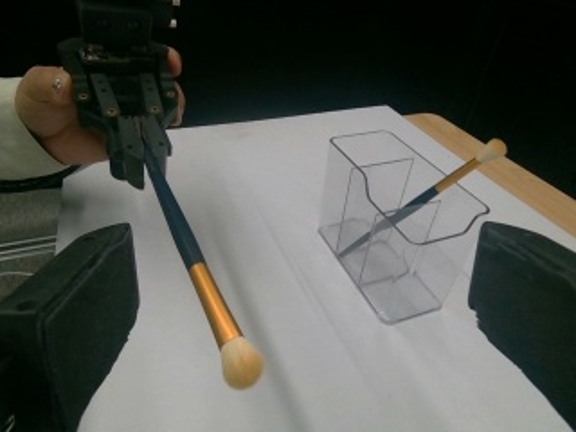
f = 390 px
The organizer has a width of 131mm.
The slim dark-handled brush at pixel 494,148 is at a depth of 259mm.
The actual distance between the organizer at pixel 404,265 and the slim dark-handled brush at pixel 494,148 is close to 98mm.
